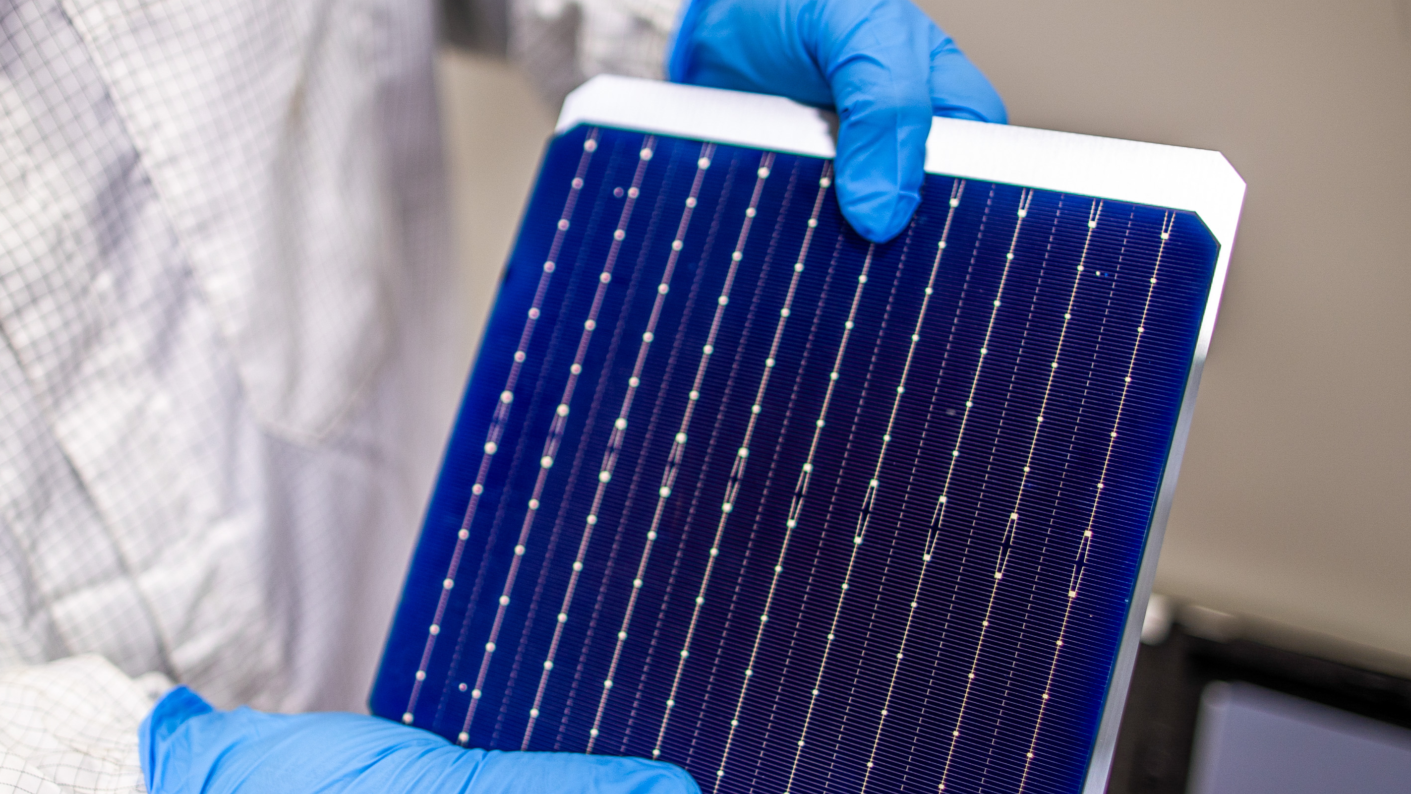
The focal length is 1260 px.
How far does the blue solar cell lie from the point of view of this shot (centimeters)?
Close to 31.7 cm.
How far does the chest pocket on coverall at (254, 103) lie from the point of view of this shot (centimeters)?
Close to 39.0 cm.
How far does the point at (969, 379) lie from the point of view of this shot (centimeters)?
Close to 30.8 cm.
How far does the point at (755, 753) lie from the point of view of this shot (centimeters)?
Close to 30.8 cm.
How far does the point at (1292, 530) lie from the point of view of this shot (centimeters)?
Close to 51.8 cm.
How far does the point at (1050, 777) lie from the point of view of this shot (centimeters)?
Close to 28.5 cm.
